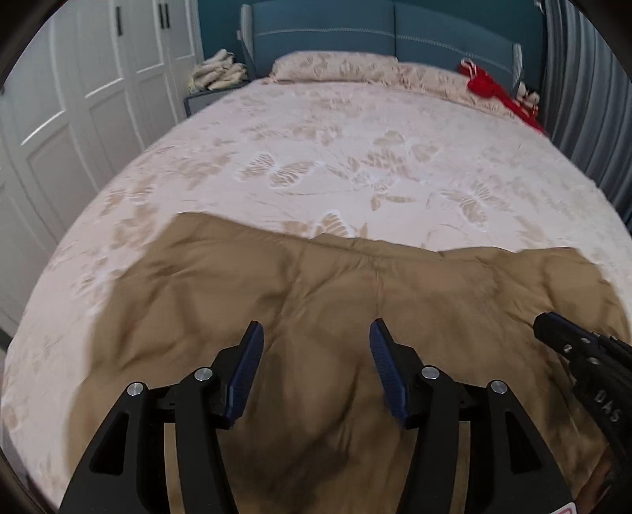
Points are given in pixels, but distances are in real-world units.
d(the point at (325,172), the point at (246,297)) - 246 mm
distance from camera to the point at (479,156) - 423 mm
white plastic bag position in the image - white plastic bag not visible
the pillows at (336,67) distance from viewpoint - 902 mm
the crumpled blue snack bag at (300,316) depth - not visible
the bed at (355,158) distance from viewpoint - 381 mm
